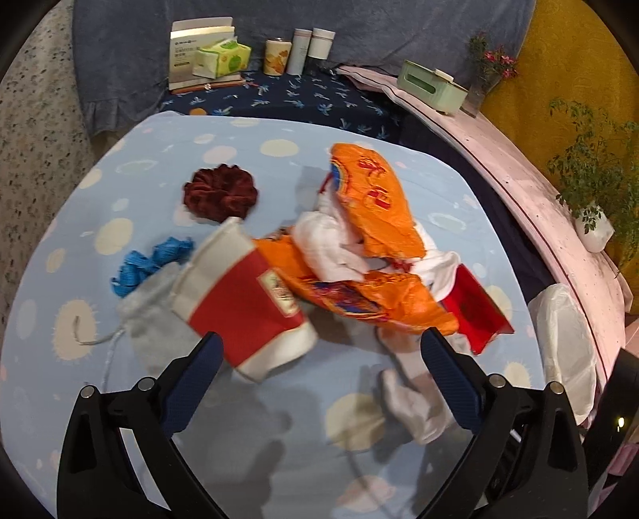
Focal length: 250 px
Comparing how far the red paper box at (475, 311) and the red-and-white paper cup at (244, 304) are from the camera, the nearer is the red-and-white paper cup.
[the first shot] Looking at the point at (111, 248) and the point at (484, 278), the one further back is the point at (484, 278).
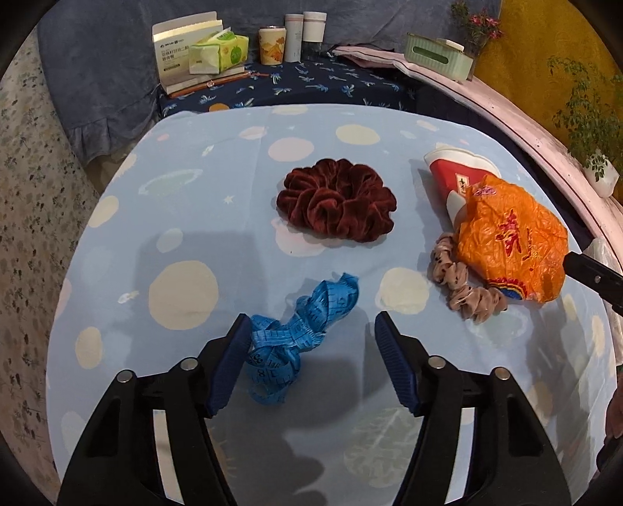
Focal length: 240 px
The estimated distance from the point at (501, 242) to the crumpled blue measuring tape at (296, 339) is 147 mm.
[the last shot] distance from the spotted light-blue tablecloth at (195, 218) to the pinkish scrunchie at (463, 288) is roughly 203 mm
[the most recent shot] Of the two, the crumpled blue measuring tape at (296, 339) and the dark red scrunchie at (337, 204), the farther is the dark red scrunchie.
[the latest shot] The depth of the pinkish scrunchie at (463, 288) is 132 mm.
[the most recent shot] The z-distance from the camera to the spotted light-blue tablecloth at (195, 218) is 174 mm.
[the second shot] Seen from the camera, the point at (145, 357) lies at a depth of 111 mm.
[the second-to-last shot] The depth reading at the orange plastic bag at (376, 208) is 198 mm.
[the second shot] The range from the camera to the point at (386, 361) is 94 mm.
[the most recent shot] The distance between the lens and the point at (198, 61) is 376 mm.
